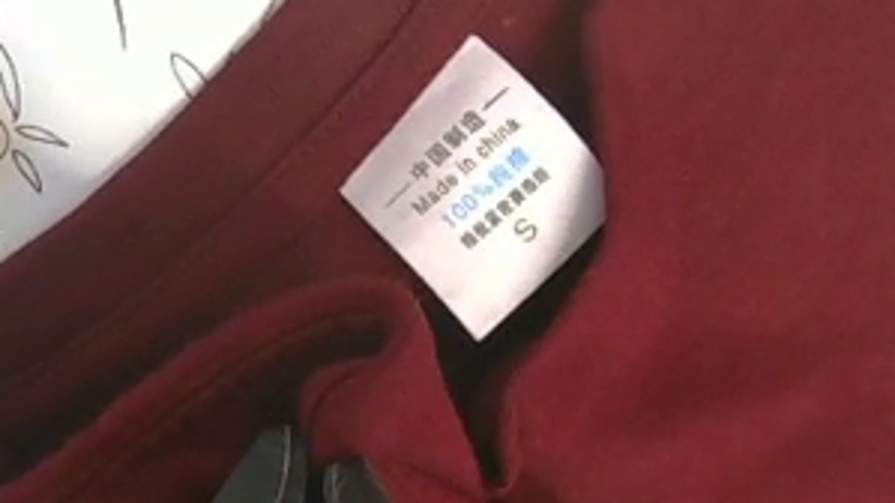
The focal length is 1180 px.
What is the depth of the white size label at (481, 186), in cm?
18.4
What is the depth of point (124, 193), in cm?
16.8
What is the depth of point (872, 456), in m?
0.240
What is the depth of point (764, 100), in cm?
20.0
